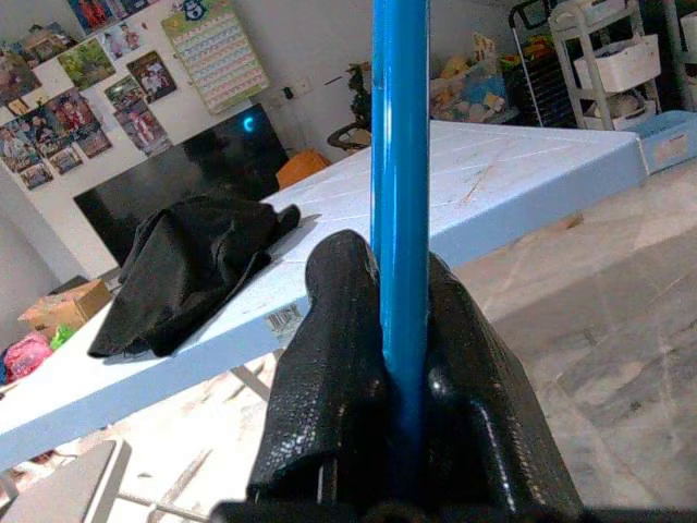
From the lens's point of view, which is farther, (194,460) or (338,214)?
(194,460)

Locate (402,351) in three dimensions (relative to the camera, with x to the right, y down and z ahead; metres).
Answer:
(0.007, 0.013, 0.061)

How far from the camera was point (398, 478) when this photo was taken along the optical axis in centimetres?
6.1

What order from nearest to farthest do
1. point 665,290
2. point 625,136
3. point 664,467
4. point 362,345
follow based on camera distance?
point 362,345
point 625,136
point 664,467
point 665,290

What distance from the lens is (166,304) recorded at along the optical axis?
0.516m

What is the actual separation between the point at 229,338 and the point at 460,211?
267 mm

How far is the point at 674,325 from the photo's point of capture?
44.30 inches

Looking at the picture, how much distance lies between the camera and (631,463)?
875 millimetres

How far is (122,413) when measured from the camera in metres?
0.475

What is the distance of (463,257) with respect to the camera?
0.448 m

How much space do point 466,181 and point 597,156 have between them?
0.148 meters

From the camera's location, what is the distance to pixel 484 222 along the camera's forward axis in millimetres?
436

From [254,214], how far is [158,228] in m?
0.124

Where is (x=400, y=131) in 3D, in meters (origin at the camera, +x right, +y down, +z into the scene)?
(0.007, -0.018, 0.063)

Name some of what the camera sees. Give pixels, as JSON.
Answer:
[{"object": "dark screen", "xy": [163, 185]}, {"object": "shelf rack", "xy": [604, 55]}, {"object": "white wall", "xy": [306, 43]}]

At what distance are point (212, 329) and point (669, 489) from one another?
0.879 metres

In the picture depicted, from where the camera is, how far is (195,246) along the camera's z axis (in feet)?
1.861

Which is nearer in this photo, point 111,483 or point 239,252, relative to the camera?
point 239,252
